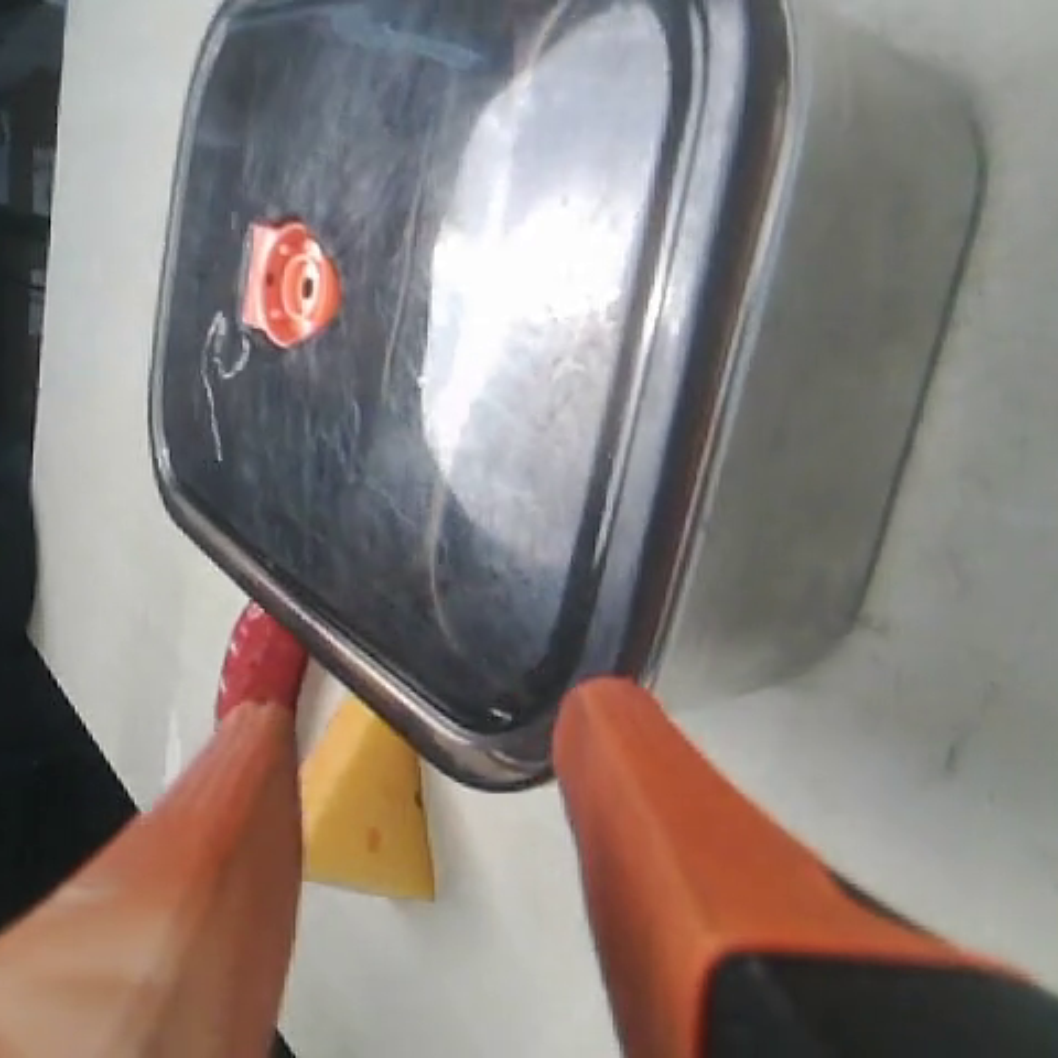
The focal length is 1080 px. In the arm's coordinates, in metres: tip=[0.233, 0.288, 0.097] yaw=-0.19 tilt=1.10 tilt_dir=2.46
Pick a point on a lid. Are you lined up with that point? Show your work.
Lid: at (457, 375)
Where the gripper would land if it went straight down: (1039, 729)
Gap right in the image ≈ -0.059 m
Gap up in the image ≈ 0.059 m
Image right, in the arm's axes = (cos(yaw), sin(yaw)) = (cos(-0.19), sin(-0.19)) = (0.982, -0.189)
Image up, in the arm's axes = (-sin(yaw), cos(yaw)) = (0.189, 0.982)
Move = gap right × image right + gap up × image up = -0.059 × (0.982, -0.189) + 0.059 × (0.189, 0.982) = (-0.047, 0.069) m
Goal = tip + move = (0.233, 0.288) + (-0.047, 0.069) = (0.186, 0.357) m
Length of the move = √((-0.047)² + 0.069²) = 0.083 m
Lined up (within 0.02 m)? 0.083 ≥ 0.02, so no
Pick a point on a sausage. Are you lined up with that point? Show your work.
Sausage: at (252, 657)
Where the gripper would land if it went straight down: (1039, 729)
Gap right in the image ≈ -0.286 m
Gap up in the image ≈ -0.011 m, ignoring height (the point only appears above the landing spot because of the viewpoint)
Image right, in the arm's axes = (cos(yaw), sin(yaw)) = (cos(-0.19), sin(-0.19)) = (0.982, -0.189)
Image up, in the arm's axes = (-sin(yaw), cos(yaw)) = (0.189, 0.982)
Move = gap right × image right + gap up × image up = -0.286 × (0.982, -0.189) + (-0.011) × (0.189, 0.982) = (-0.283, 0.043) m
Goal = tip + move = (0.233, 0.288) + (-0.283, 0.043) = (-0.050, 0.331) m
Length of the move = √((-0.283)² + 0.043²) = 0.286 m
Lined up (within 0.02 m)? 0.286 ≥ 0.02, so no
